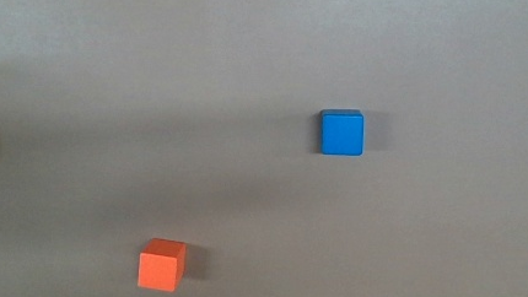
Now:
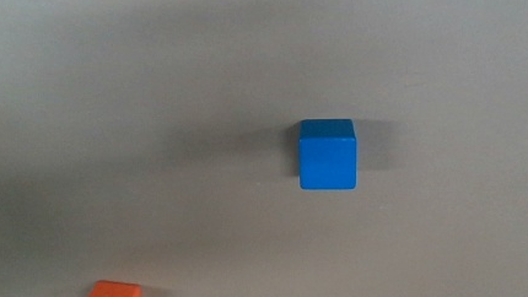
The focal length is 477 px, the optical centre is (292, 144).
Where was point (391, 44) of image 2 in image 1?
[388, 55]
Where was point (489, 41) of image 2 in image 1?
[456, 55]
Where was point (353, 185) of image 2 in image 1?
[359, 153]
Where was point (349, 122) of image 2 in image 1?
[357, 109]
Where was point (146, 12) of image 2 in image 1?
[218, 27]
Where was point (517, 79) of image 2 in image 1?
[477, 83]
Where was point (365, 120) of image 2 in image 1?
[369, 111]
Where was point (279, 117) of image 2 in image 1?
[306, 106]
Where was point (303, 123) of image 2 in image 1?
[324, 110]
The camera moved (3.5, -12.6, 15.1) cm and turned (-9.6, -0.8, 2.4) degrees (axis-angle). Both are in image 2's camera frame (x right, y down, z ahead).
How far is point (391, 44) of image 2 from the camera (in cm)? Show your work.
In image 1: (388, 55)
Lens distortion: small
Corrected for the turn = (388, 55) rotated by (9.6, 0.8, -2.4) degrees = (394, -36)
Parallax in y = -36 - 44 = -80 px
Pixels from centre = -36 - 144 = -180 px
Depth = (focal length * move down - pixels from centre * move ahead) / parallax = (477 * (-12.6) - (-180) * 15.1) / (-80) = (-6010.2 - (-2718)) / (-80) = -3292.2 / (-80) = 41.2 cm
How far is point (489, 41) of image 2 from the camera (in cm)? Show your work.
In image 1: (456, 55)
Lens distortion: small
Corrected for the turn = (456, 55) rotated by (9.6, 0.8, -2.4) degrees = (466, -39)
Parallax in y = -39 - 41 = -80 px
Pixels from centre = -39 - 144 = -183 px
Depth = (focal length * move down - pixels from centre * move ahead) / parallax = (477 * (-12.6) - (-183) * 15.1) / (-80) = (-6010.2 - (-2763.3)) / (-80) = -3246.9 / (-80) = 40.6 cm
